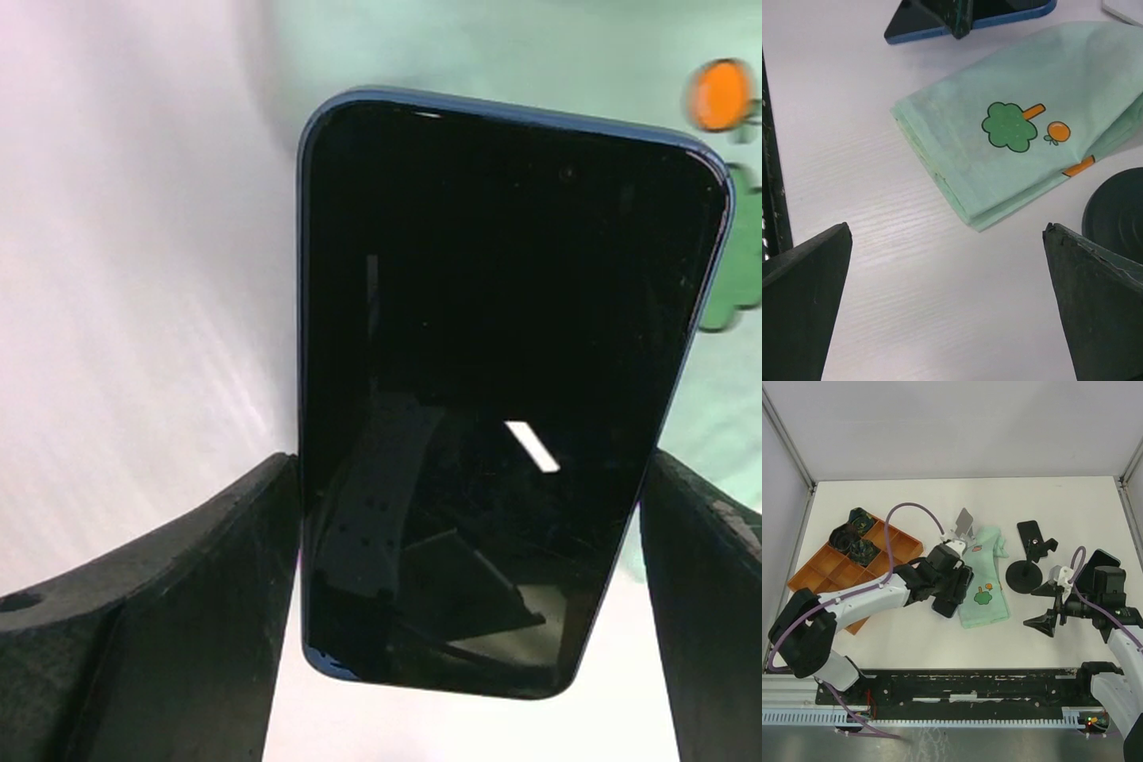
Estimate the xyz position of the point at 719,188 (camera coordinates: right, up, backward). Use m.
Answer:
(0.054, 0.031, -0.102)

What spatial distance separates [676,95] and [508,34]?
5.3 cm

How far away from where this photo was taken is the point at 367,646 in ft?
0.53

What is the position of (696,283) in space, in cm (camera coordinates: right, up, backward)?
(5.3, 1.7, -11.0)

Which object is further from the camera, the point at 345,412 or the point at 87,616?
the point at 345,412

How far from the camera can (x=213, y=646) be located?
0.323ft

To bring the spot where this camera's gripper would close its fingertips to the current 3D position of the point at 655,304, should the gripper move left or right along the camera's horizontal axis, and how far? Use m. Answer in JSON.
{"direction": "right", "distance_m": 0.027}

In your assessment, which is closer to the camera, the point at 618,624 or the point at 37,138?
the point at 37,138

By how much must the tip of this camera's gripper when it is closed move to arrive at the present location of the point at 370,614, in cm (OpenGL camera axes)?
(-2.2, -3.3, -0.7)

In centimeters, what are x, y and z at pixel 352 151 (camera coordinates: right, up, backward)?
(-0.4, 3.6, -10.9)

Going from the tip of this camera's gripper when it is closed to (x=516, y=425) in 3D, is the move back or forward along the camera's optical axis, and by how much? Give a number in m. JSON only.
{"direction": "back", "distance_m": 0.019}

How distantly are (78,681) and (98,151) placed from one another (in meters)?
0.17

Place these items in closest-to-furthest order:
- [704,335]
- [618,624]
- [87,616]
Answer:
[87,616]
[704,335]
[618,624]

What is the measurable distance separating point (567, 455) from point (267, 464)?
59 mm

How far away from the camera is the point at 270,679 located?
0.12m

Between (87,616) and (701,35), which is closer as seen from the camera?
(87,616)

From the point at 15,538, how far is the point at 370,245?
16.7 centimetres

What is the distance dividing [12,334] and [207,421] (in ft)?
0.19

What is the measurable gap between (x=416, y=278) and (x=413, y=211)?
0.038 ft

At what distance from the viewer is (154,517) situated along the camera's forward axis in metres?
0.22

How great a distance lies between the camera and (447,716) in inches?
9.30

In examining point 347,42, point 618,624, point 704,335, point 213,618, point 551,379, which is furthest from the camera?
point 618,624

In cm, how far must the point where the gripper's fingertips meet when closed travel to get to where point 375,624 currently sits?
4.2

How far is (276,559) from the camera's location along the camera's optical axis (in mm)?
128

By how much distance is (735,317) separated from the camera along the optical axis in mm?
196

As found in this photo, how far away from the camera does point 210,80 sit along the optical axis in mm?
193

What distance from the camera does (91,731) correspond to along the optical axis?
0.07 meters
